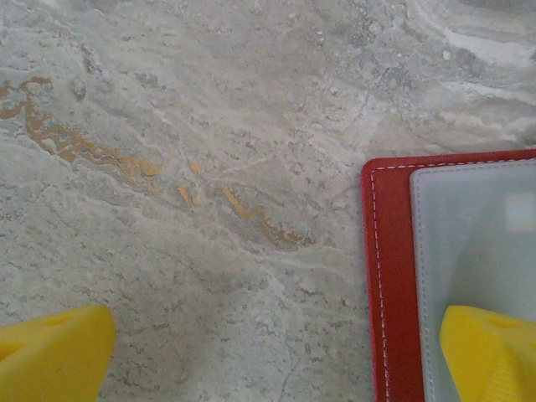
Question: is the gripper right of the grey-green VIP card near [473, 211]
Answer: nope

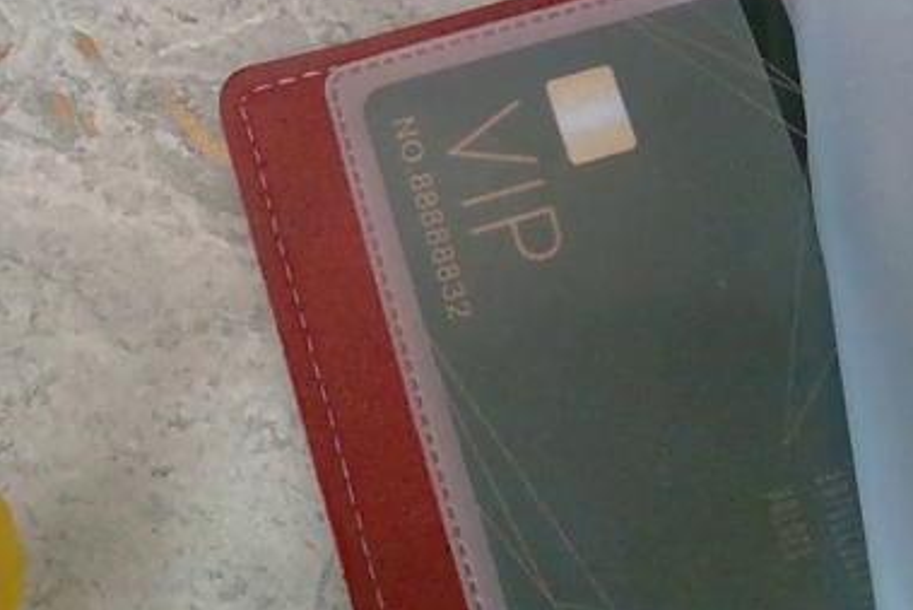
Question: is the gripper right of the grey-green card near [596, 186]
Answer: nope

